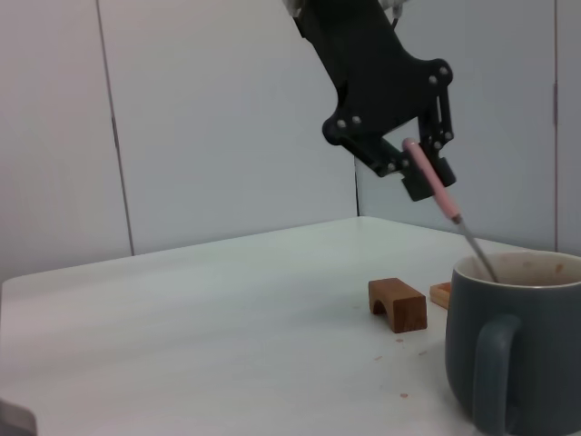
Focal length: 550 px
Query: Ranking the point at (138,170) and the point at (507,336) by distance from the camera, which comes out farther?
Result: the point at (138,170)
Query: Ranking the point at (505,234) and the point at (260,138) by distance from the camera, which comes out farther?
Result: the point at (260,138)
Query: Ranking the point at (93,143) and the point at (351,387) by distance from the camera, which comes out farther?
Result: the point at (93,143)
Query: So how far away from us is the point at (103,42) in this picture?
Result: about 762mm
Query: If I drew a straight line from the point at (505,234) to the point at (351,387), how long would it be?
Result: about 447mm
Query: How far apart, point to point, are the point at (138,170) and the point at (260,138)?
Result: about 201mm
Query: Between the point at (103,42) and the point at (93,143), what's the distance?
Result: about 140mm
